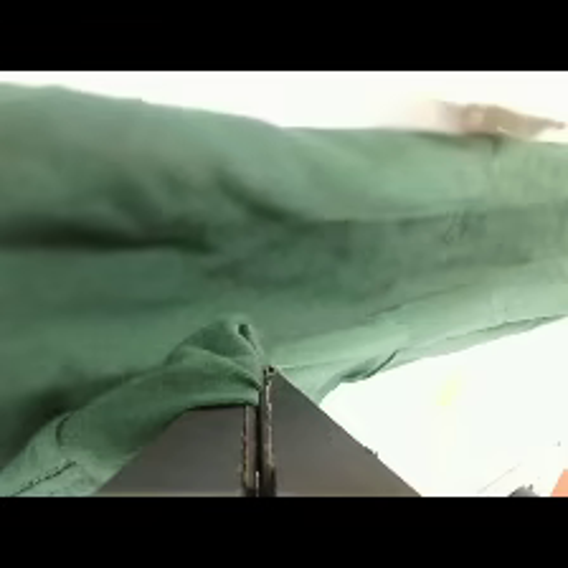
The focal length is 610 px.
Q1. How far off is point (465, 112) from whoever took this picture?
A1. 36.6 centimeters

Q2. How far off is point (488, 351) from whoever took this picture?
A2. 54.0 centimeters

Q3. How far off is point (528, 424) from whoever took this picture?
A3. 70.4 centimeters

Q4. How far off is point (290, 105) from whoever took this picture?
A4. 27.3 centimeters

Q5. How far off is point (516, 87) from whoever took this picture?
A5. 39.2 centimeters

